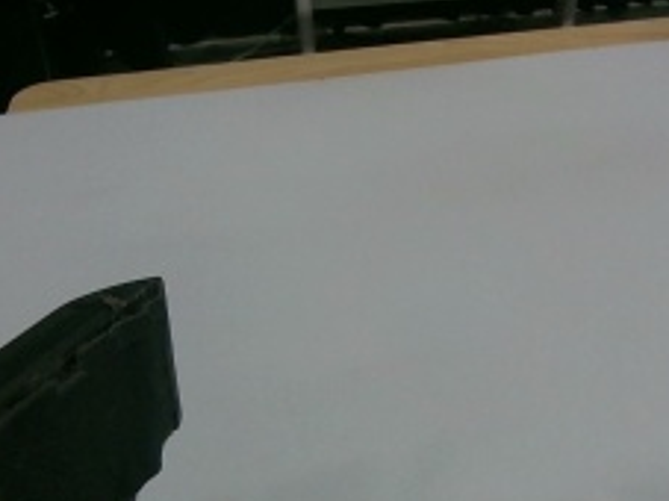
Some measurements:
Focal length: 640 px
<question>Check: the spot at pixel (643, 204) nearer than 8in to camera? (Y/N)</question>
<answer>N</answer>
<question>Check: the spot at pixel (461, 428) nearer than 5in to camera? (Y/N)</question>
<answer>N</answer>
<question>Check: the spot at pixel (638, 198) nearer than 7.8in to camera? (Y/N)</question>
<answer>N</answer>
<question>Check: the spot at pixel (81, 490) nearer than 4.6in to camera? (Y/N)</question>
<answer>Y</answer>
